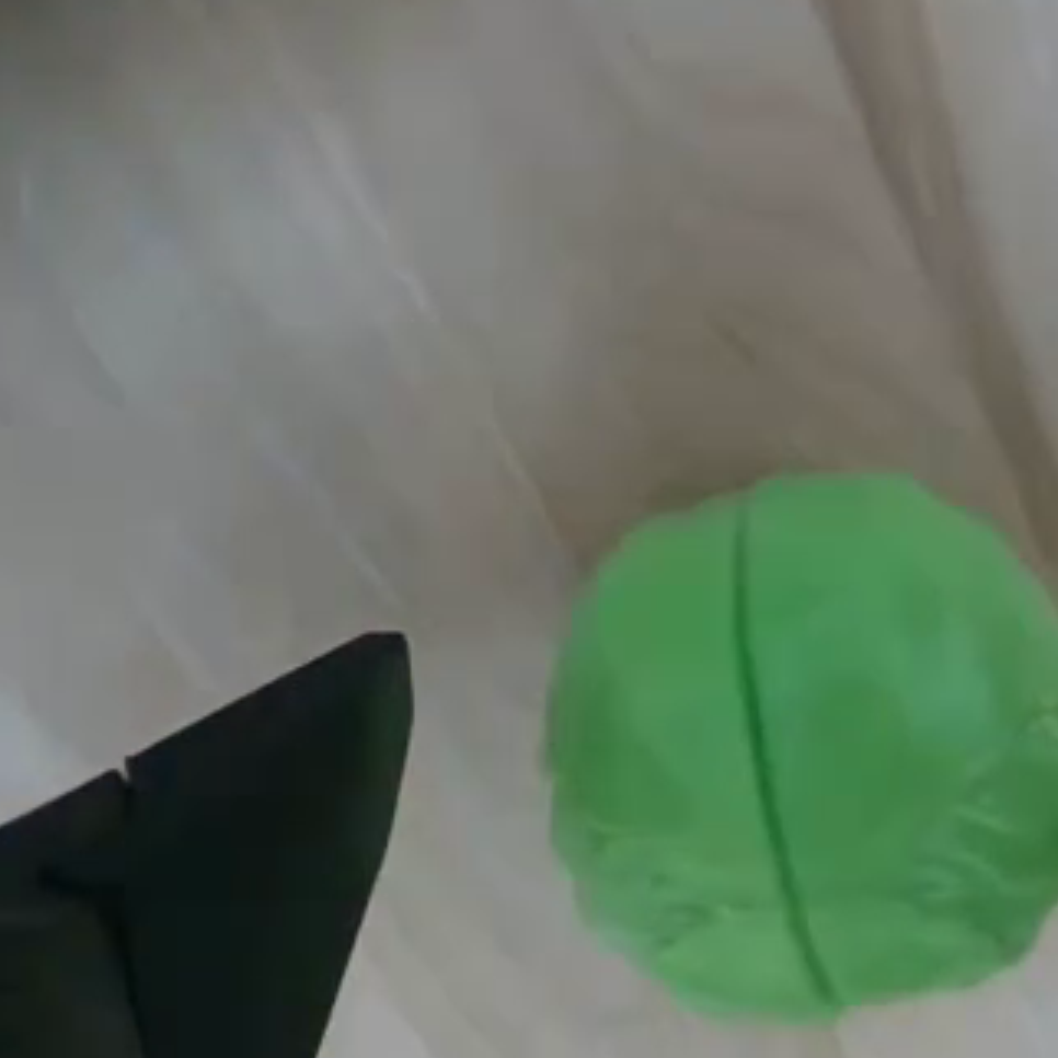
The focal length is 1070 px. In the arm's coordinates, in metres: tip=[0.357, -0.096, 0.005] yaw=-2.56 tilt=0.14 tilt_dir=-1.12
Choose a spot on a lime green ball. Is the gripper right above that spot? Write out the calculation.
Lime green ball: pixel (823, 724)
Spot straight below the gripper: (757, 688)
Error right in the picture ≈ 0.002 m
Error up in the picture ≈ 0.007 m, after correcting for the viewing angle (in raw pixels, the point is below the landing spot)
Picture right, in the arm's axes = (cos(yaw), sin(yaw)) = (cos(-2.56), sin(-2.56)) = (-0.836, -0.549)
Picture up, in the arm's axes = (-sin(yaw), cos(yaw)) = (0.549, -0.836)
Move = error right × picture right + error up × picture up = 0.002 × (-0.836, -0.549) + 0.007 × (0.549, -0.836) = (0.002, -0.007) m
Goal = tip + move = (0.357, -0.096) + (0.002, -0.007) = (0.359, -0.103) m
Distance to move = √(0.002² + (-0.007)²) = 0.007 m
Lined up (within 0.02 m)? 0.007 < 0.02, so yes
